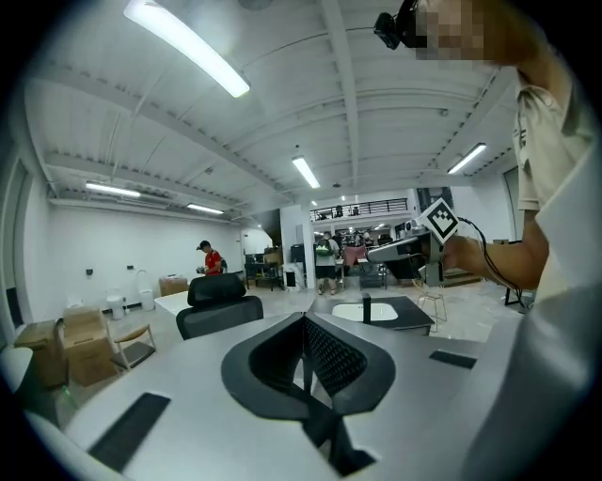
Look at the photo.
Question: Estimate the distance between the camera and the spot at pixel (x=356, y=313). (Unit: meters) Reply in plain English.
Answer: Close to 0.93 m.

Question: Estimate the distance between the camera and the spot at pixel (x=308, y=128). (Unit: meters) Reply in plain English.
Answer: Close to 1.74 m.

Question: Estimate the distance between the camera and the spot at pixel (x=341, y=267). (Unit: meters) Reply in plain English.
Answer: Close to 3.71 m.

Question: Estimate the distance between the camera and the spot at pixel (x=425, y=257). (Unit: meters) Reply in plain English.
Answer: Close to 0.22 m.

Question: Estimate the distance between the camera and the spot at pixel (x=233, y=197). (Unit: meters) Reply in plain English.
Answer: Close to 4.06 m.

Question: Estimate the distance between the camera and the spot at pixel (x=414, y=237). (Unit: meters) Reply in plain English.
Answer: Close to 0.23 m.

Question: The spot at pixel (x=269, y=273) is how far from the camera (meters)? Reply in plain English.
Answer: Roughly 4.58 m from the viewpoint.

Question: Next, the distance between the spot at pixel (x=414, y=237) and the spot at pixel (x=308, y=128). (Unit: meters) Reply in plain English.
Answer: Somewhere around 2.24 m.

